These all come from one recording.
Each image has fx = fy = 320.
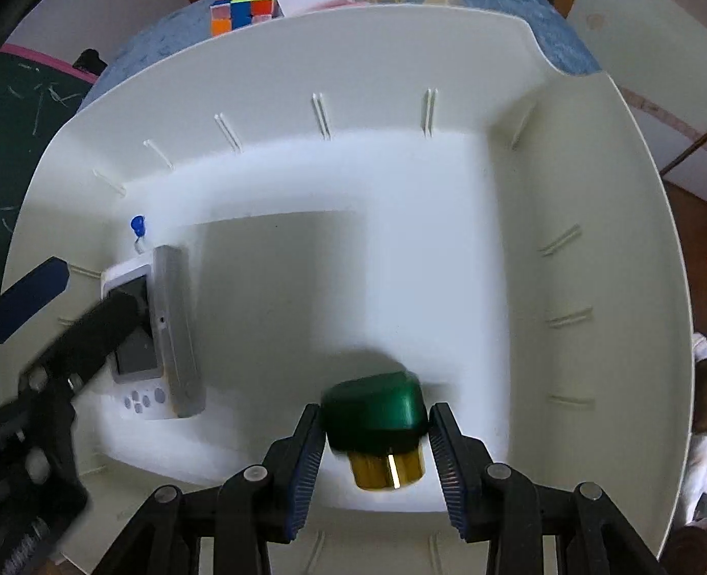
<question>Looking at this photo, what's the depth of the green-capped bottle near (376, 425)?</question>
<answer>10 cm</answer>
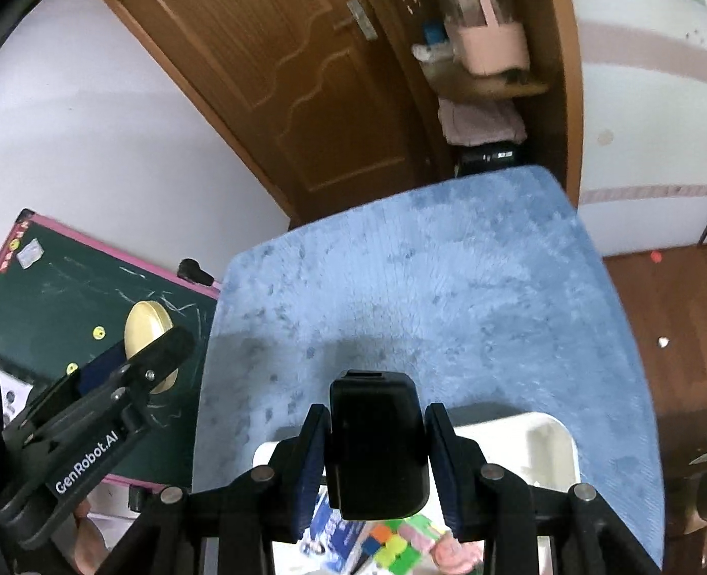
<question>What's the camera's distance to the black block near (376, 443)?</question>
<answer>10 cm</answer>
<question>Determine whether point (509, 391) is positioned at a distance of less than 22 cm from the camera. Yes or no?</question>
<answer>no</answer>
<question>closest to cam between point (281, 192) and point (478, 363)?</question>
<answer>point (478, 363)</answer>
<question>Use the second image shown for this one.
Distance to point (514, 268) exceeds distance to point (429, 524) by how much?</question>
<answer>13 cm</answer>
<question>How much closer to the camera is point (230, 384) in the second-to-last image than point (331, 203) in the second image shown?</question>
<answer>146 cm</answer>
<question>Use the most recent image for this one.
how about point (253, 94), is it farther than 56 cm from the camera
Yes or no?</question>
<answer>yes</answer>
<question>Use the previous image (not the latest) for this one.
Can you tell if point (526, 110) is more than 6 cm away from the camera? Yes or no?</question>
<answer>yes</answer>
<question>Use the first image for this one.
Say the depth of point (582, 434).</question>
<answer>9 cm</answer>
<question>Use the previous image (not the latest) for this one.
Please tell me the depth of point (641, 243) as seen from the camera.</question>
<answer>7 cm</answer>
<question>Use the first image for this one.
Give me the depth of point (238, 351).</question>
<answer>15 cm</answer>
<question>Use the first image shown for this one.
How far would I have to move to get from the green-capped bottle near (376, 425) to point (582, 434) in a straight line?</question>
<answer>9 cm</answer>
